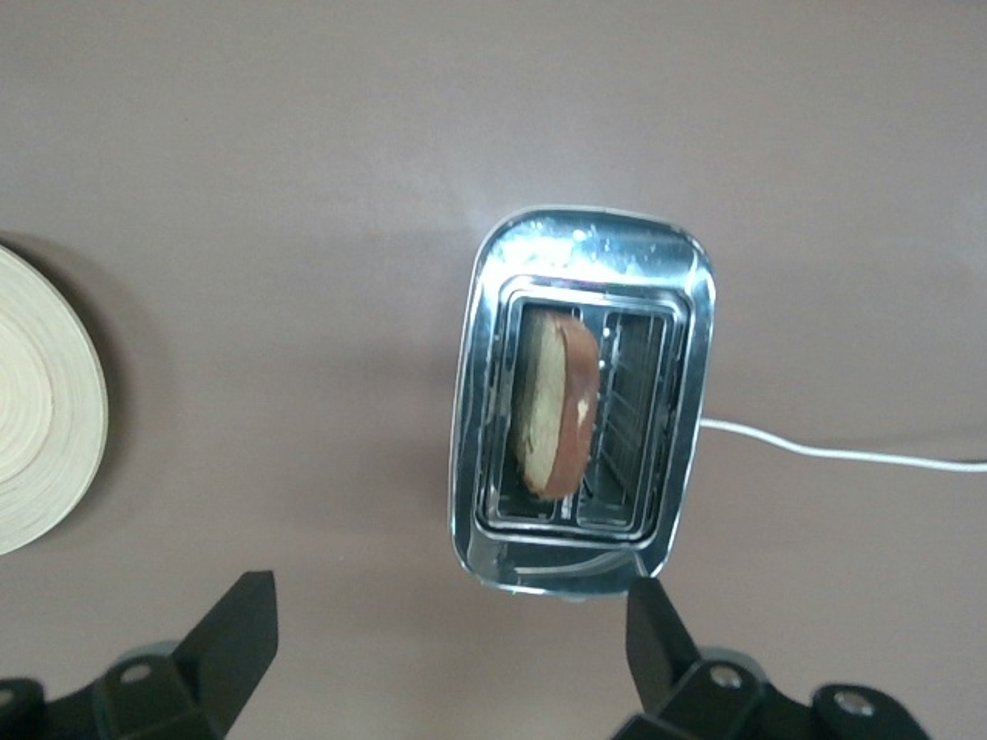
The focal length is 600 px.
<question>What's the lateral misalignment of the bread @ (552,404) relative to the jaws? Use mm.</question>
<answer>Right 43mm.</answer>
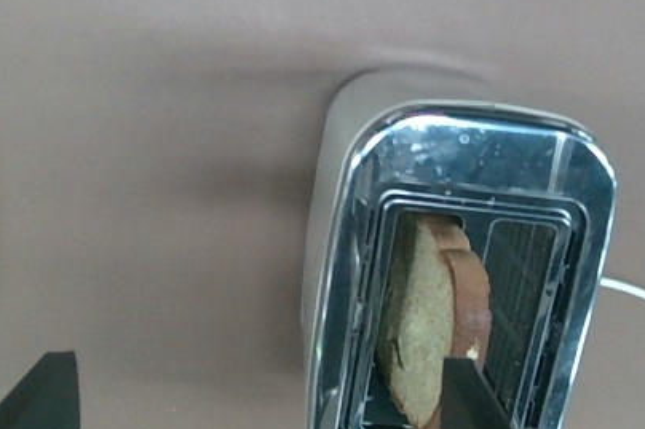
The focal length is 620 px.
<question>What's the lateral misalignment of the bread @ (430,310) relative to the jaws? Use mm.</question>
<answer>Right 74mm.</answer>
